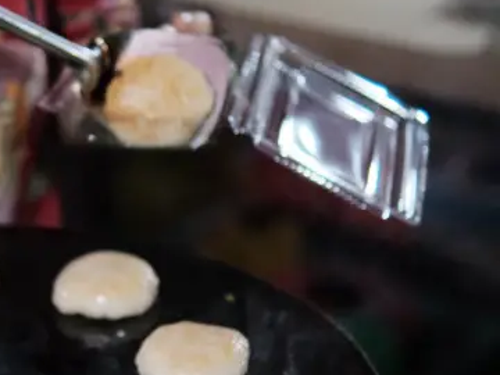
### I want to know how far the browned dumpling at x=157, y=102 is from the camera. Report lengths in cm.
113.0 cm.

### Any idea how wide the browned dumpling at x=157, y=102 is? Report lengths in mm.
My estimate is 73 mm.

